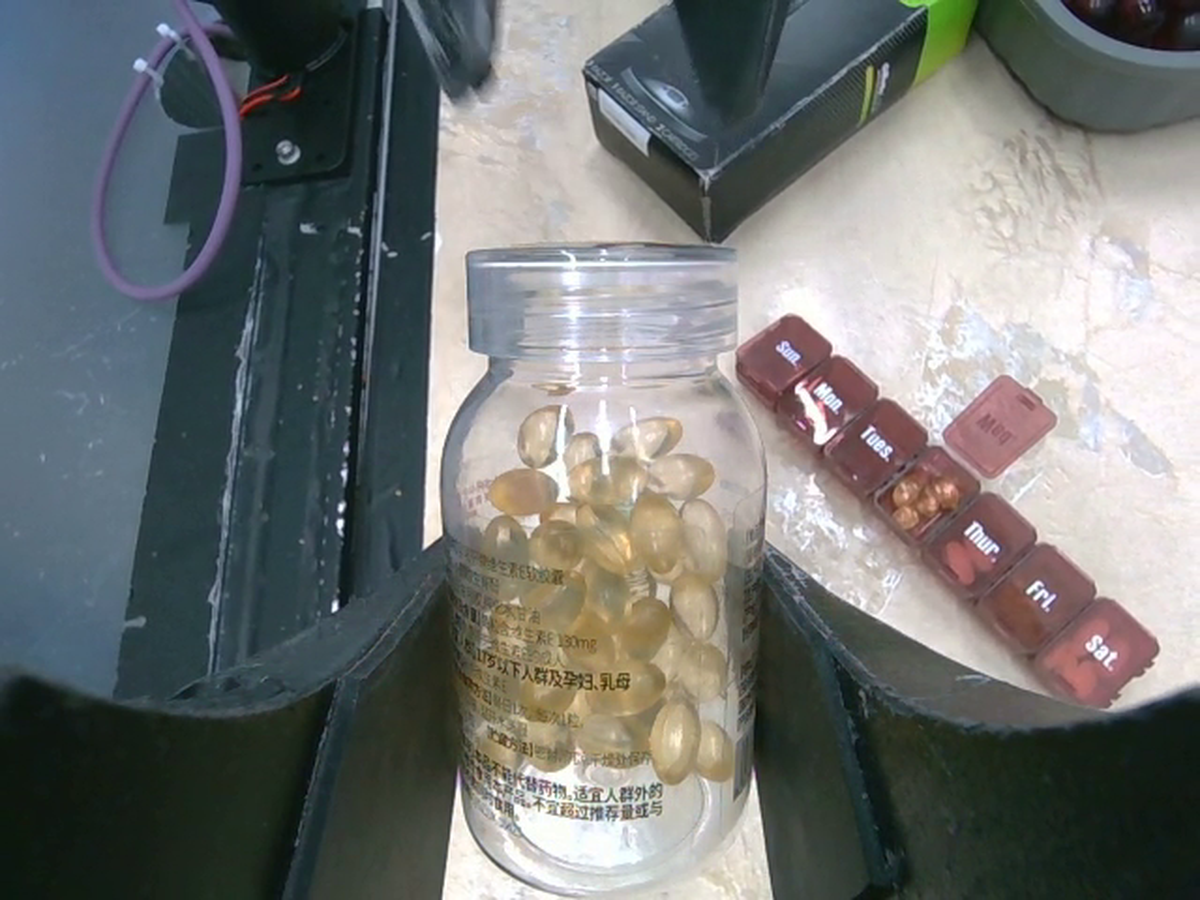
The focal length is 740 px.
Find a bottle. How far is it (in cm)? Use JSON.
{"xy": [606, 467], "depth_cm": 10.0}
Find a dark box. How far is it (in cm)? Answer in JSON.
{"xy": [722, 98], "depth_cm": 18.5}
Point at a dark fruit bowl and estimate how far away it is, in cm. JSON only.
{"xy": [1097, 83], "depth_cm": 33.2}
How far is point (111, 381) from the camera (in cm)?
40.7
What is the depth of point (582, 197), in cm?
40.4
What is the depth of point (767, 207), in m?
0.384
